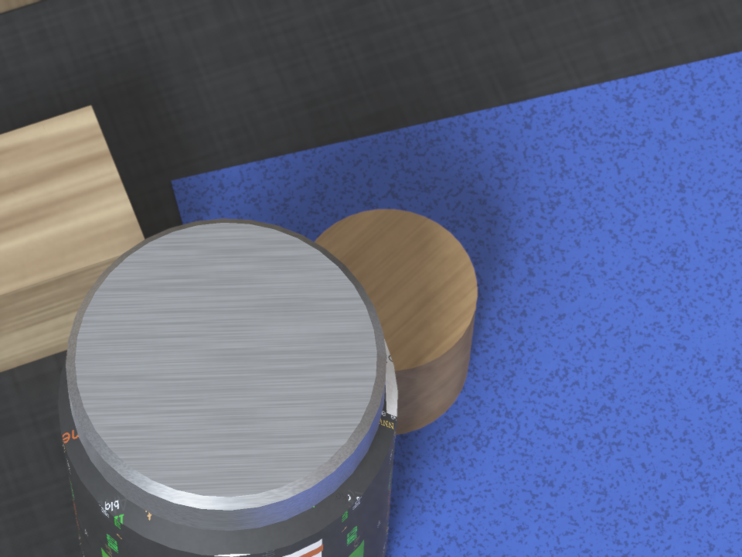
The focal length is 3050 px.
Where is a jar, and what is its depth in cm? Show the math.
Pixel: (229, 401)
Opposite edges: (59, 387), (396, 387)
Span in the image = 396 - 59 = 337 px
Real span ~ 7.0 cm
Depth = focal length * real span / span in the image = 3050 * 7.0 / 337 = 63.4 cm
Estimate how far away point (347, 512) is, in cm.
62.4
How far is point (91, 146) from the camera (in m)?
0.705
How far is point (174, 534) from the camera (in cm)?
61.7
